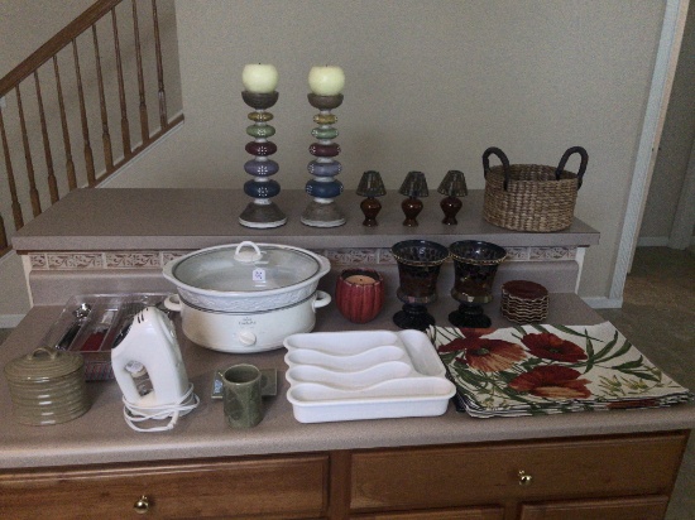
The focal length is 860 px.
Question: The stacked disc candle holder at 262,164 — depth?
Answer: about 2.0 metres

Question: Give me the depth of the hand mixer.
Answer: about 1.6 metres

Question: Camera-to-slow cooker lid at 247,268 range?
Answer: about 1.9 metres

